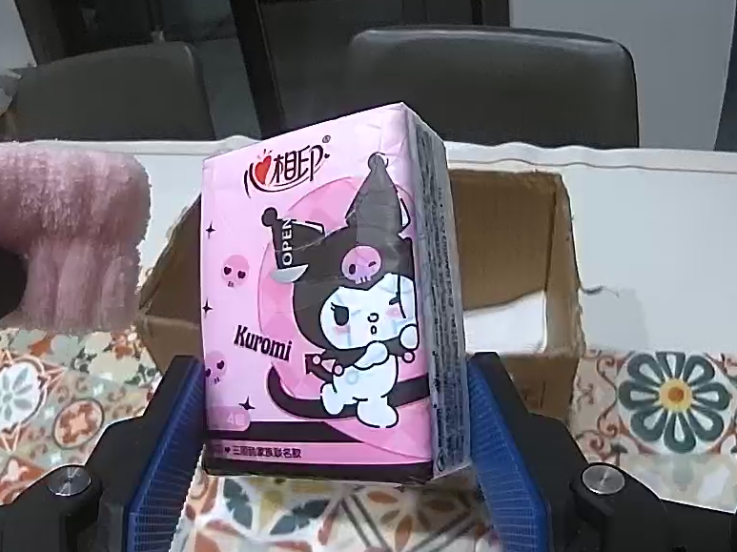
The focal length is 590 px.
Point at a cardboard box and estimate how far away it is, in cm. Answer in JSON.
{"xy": [512, 214], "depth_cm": 36.7}
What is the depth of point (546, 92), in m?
0.640
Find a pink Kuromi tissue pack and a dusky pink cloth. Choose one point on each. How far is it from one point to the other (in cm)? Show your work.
Pink Kuromi tissue pack: at (332, 288), depth ≈ 10.9 cm
Dusky pink cloth: at (67, 206), depth ≈ 14.1 cm
Difference across the image ≈ 7.0 cm
Depth difference = 14.1 - 10.9 = 3.2 cm
Total distance = √(difference across the image² + depth difference²) = √(7.0² + 3.2²) = 7.7 cm
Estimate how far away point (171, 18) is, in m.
1.753
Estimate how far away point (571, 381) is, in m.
0.246
